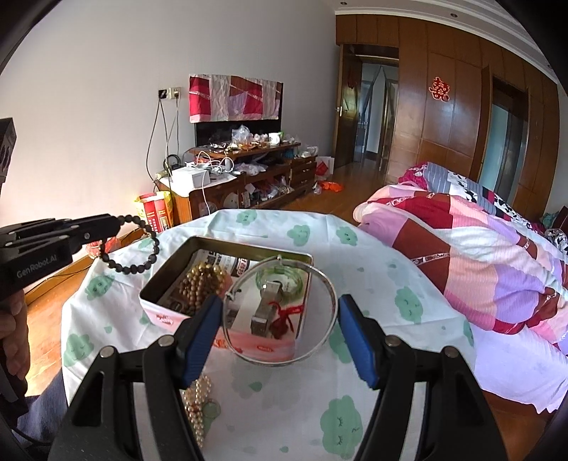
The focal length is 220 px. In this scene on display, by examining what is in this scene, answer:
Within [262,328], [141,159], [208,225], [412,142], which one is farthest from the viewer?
[412,142]

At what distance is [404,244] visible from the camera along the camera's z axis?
0.509 m

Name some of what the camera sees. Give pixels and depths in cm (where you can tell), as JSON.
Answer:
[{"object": "pearl necklace", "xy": [197, 401]}, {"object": "thin silver bangle", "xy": [320, 316]}, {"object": "dark bead bracelet", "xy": [133, 248]}, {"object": "pink tin box", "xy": [249, 346], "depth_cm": 20.0}]

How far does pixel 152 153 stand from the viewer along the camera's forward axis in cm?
122.7

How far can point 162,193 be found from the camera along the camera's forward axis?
4.218 ft

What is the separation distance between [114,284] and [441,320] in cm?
49.3

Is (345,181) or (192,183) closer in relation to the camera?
(192,183)

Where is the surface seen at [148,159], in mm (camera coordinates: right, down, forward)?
(-882, -565, 1221)

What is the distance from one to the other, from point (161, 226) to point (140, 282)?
112.9 centimetres

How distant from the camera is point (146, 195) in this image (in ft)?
4.184

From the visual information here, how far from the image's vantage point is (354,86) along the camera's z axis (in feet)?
8.880

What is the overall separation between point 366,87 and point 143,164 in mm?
4245

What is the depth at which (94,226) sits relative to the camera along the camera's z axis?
130 millimetres

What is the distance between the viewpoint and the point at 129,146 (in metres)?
1.079

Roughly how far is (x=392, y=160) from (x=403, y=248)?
8.866 feet

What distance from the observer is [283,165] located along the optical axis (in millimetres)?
1728

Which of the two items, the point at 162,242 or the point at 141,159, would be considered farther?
the point at 141,159

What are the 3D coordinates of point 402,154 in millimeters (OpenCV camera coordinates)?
(1703, -1183, 2436)
